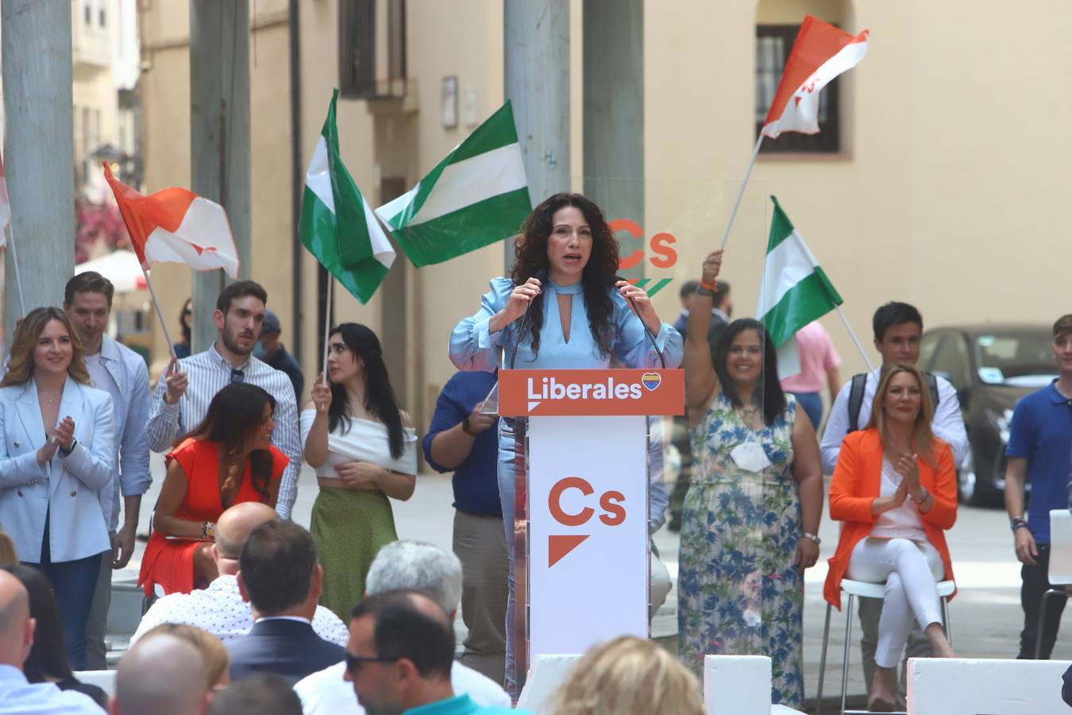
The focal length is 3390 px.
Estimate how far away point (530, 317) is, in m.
11.601
